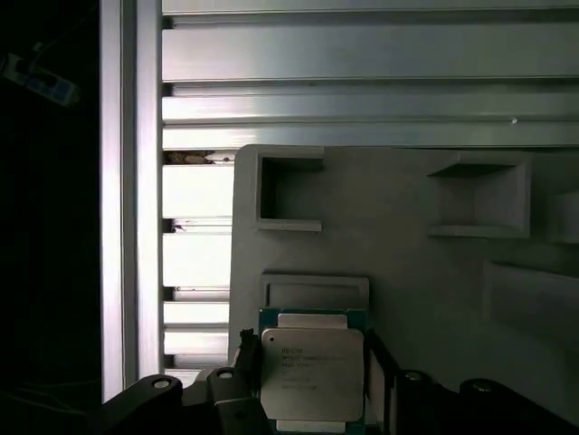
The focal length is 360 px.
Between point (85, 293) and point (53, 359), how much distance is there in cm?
22.0

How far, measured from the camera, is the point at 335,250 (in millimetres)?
200

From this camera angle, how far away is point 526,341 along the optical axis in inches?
7.77

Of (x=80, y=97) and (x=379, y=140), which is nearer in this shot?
(x=379, y=140)

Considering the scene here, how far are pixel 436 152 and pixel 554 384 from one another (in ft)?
0.475

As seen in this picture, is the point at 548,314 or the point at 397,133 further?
the point at 397,133

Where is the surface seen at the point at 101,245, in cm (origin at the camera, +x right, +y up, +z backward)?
(-10.9, -1.2, -20.9)

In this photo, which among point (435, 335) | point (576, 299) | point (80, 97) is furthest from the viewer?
point (80, 97)

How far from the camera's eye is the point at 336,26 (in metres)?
0.207

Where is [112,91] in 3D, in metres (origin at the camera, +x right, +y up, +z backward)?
(-0.103, 0.078, -0.209)

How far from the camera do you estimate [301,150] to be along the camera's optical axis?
6.47 inches

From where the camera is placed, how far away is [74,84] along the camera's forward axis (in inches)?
40.21

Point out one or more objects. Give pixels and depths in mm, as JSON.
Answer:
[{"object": "grey fixture", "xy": [408, 271], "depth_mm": 199}, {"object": "cpu", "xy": [312, 372], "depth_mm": 146}, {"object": "ribbed aluminium table", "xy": [362, 72], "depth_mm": 206}]

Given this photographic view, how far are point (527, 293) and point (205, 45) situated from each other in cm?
21.4

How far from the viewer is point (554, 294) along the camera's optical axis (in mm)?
146

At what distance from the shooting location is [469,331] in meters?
0.198

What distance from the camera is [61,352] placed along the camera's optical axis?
3.400 feet

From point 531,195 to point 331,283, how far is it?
0.123m
